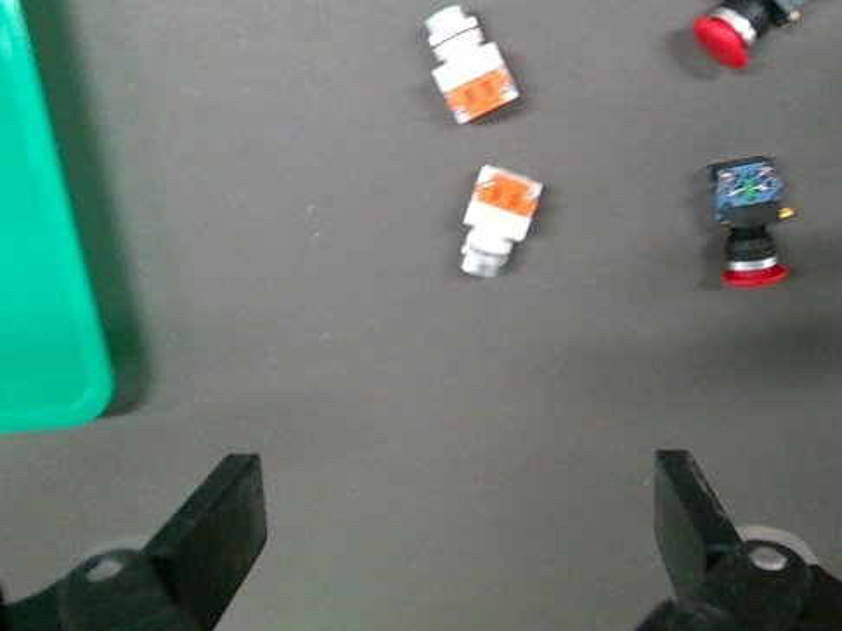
Does the red-capped switches seen at column 749, row 221 lie on the left-hand or right-hand side of the gripper? right
how much further does the gripper need to advance to be level with the red-capped switches seen at column 749, row 221
A rough figure will do. 24 cm
wrist cam: the red-capped switches seen at column 749, row 221 above or below the jaws' center line, how far
A rough figure will do. up by 5 cm
